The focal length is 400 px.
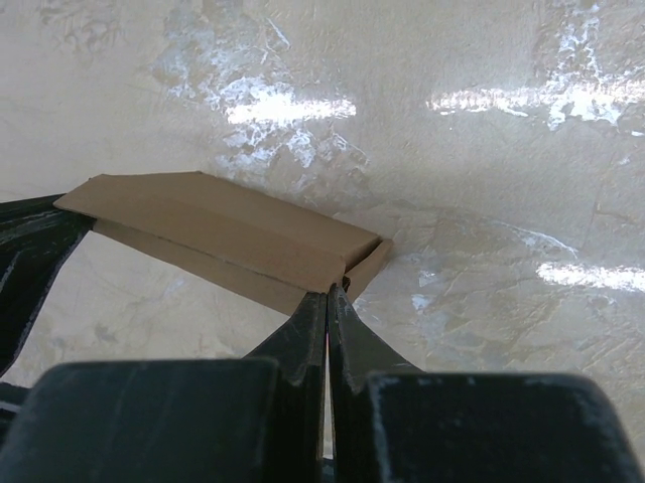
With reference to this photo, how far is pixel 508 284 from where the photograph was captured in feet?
0.696

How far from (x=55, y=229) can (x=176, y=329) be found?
0.150 metres

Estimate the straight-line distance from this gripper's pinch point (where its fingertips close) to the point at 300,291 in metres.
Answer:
0.010

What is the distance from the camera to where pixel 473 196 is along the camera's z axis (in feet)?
0.684

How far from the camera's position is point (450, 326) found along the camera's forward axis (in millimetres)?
228

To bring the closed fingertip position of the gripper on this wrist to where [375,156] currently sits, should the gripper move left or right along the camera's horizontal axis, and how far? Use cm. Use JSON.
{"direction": "right", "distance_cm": 2.6}

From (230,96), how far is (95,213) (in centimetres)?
11.7

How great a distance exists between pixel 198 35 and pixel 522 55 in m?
0.184

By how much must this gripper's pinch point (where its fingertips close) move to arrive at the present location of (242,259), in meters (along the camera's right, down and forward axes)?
(-0.032, -0.014, 0.000)

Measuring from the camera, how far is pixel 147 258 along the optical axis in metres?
0.293

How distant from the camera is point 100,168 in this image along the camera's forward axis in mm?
289

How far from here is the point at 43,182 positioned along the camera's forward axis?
0.311 meters

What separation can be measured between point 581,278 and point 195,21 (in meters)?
0.263

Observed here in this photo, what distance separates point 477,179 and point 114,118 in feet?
0.800

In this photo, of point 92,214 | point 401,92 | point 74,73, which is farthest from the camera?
point 74,73

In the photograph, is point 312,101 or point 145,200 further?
point 312,101

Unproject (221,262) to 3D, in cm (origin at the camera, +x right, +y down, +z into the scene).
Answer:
(-4.4, 0.6, 16.0)

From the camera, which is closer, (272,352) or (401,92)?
(272,352)

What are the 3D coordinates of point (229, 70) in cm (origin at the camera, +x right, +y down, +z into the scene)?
(-6.1, -10.7, 23.8)

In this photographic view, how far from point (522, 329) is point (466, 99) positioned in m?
0.126

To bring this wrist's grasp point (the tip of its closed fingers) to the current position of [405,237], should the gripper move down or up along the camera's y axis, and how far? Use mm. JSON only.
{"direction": "up", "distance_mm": 23}

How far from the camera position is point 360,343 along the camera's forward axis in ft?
0.296

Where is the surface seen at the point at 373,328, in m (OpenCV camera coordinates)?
(0.026, 0.050, 0.244)

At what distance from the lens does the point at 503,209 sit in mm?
205

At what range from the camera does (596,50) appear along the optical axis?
17.7cm

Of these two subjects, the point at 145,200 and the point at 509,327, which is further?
the point at 509,327

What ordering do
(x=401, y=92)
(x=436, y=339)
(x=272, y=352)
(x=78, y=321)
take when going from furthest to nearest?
1. (x=78, y=321)
2. (x=436, y=339)
3. (x=401, y=92)
4. (x=272, y=352)
